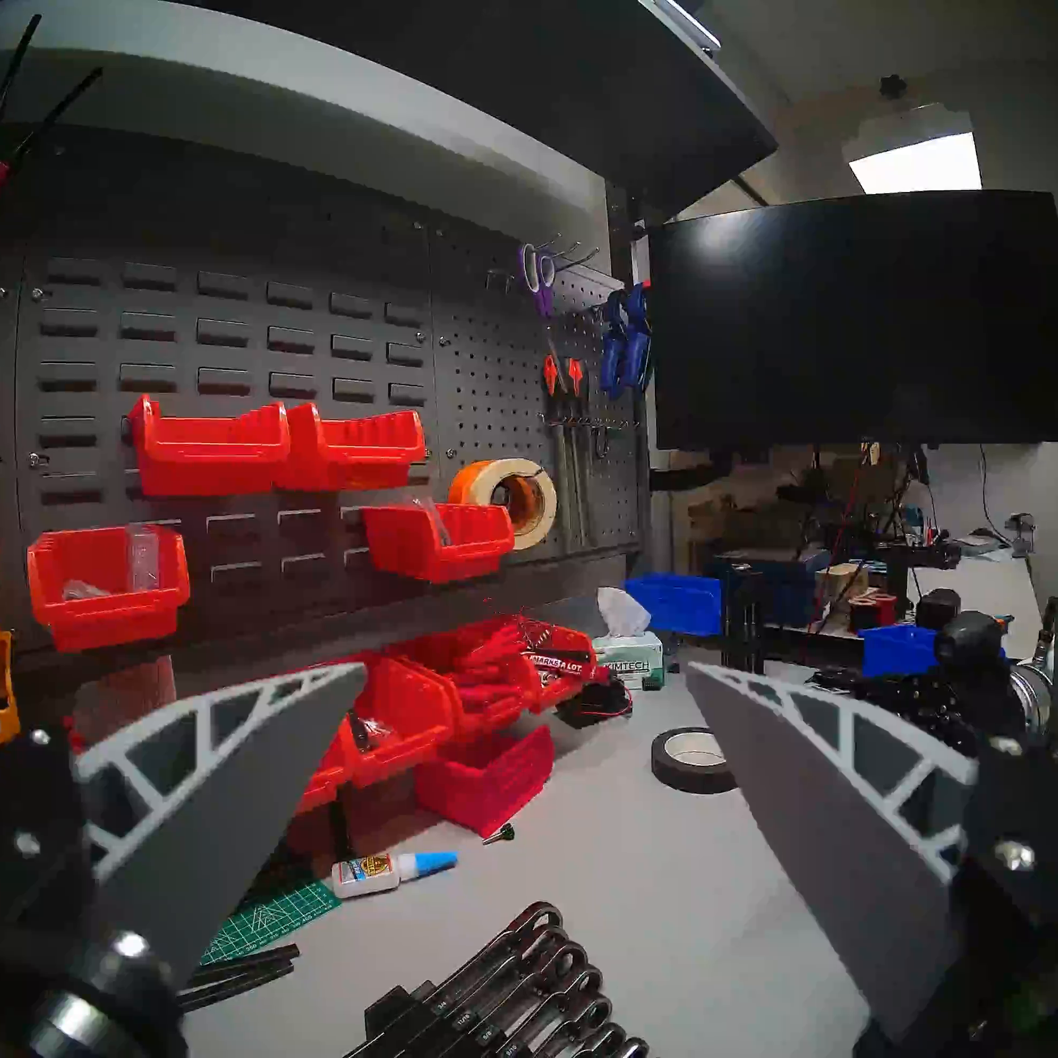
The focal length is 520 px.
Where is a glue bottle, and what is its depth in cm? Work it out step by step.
Position in the image: (381, 872)
Edge pixels: (331, 882), (457, 856)
Apparent size = √((457 - 331)² + (882 - 856)²) = 129 px
Actual size ≈ 11.0 cm
Depth = focal length · actual size / apparent size = 520 · 11.0 / 129 = 44.3 cm
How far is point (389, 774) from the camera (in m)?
0.450
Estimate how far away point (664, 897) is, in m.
0.393
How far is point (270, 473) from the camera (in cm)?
39.7
